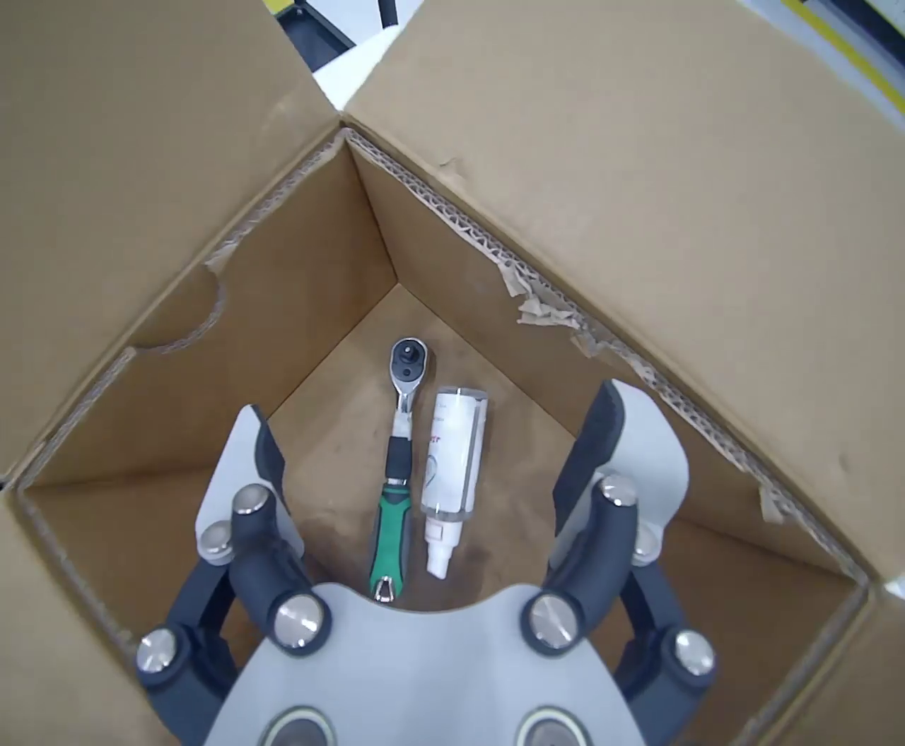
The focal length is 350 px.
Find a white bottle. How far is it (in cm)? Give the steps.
Location: (454, 453)
Endpoints: (437, 577), (463, 388)
Apparent size = sqrt((463 - 437)^2 + (577 - 388)^2) = 191 px
Real size: about 14.1 cm
Distance from the camera = focal length * real size / apparent size = 350 * 14.1 / 191 = 25.8 cm
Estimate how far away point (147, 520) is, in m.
0.191
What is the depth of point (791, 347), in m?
0.121
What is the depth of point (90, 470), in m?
0.176
